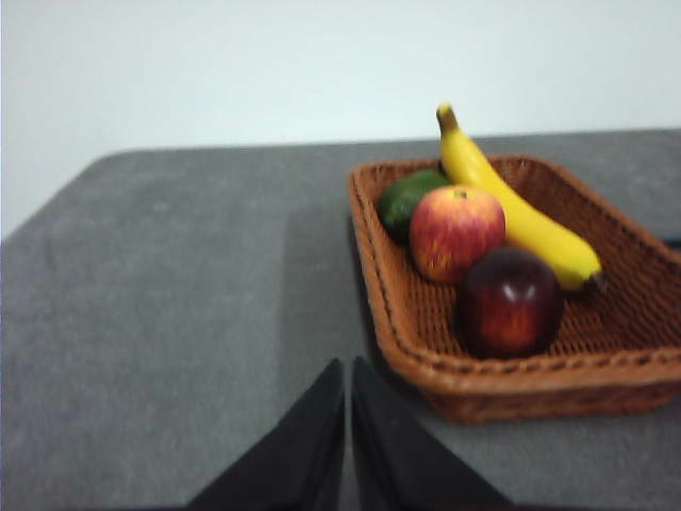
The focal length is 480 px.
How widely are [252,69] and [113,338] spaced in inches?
17.75

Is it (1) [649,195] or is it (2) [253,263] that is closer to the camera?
(2) [253,263]

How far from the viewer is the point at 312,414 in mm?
92

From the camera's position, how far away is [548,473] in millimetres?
239

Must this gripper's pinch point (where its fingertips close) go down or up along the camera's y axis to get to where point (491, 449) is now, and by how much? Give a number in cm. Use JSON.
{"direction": "down", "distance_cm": 7.0}

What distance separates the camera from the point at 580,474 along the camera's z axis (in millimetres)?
239

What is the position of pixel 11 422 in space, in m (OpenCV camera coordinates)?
(-0.187, 0.092, 0.267)

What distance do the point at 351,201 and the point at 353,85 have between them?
0.354 metres

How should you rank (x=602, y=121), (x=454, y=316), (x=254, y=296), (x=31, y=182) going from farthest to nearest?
1. (x=602, y=121)
2. (x=31, y=182)
3. (x=254, y=296)
4. (x=454, y=316)

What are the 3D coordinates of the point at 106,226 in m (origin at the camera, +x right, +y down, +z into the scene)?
(-0.239, -0.030, 0.480)

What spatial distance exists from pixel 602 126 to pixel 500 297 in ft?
2.045

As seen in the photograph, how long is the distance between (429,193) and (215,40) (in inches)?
17.03

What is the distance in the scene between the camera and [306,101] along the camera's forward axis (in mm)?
687

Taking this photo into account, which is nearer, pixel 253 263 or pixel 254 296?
pixel 254 296

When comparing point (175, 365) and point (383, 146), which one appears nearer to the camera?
point (175, 365)

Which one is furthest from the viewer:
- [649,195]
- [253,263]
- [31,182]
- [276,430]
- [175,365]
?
[31,182]

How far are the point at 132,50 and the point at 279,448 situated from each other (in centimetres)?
68.3

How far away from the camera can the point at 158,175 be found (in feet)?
1.986

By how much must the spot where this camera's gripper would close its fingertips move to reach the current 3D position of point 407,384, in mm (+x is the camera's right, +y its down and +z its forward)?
(34, 47, 165)

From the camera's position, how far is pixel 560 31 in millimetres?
680

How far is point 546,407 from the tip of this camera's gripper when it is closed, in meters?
0.167

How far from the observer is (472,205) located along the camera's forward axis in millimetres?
336

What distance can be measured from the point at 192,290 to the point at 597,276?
29.2 cm

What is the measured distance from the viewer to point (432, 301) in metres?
0.348

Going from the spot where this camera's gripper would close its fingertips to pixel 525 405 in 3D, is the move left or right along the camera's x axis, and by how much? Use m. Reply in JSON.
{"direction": "right", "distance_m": 0.087}

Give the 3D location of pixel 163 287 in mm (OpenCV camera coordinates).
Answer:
(-146, 25, 383)

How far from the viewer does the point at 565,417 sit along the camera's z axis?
0.882 feet
